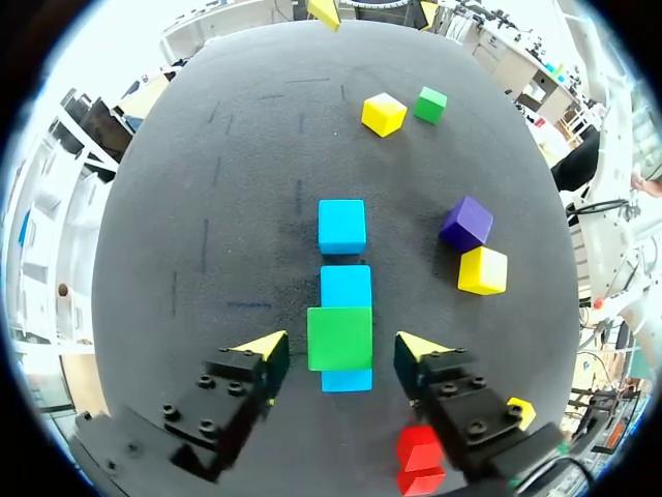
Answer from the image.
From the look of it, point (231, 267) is 6.2 inches from the camera.
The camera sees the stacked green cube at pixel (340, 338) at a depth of 3.7 inches.
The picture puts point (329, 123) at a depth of 7.7 inches.
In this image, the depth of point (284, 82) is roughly 8.4 inches.
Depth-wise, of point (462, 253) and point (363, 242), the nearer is point (363, 242).
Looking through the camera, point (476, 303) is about 6.3 inches away.
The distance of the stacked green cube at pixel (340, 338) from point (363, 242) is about 2.5 inches.
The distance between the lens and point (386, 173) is 7.2 inches.
